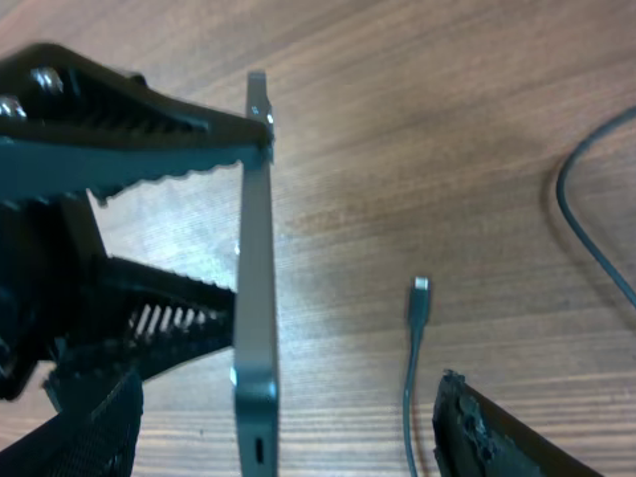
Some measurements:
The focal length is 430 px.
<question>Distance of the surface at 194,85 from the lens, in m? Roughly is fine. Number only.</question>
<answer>0.38</answer>
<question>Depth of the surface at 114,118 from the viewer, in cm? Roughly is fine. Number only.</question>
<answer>12</answer>
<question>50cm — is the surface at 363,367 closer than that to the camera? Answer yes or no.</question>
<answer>yes</answer>
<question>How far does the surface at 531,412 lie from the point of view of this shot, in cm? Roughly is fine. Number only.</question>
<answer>25</answer>
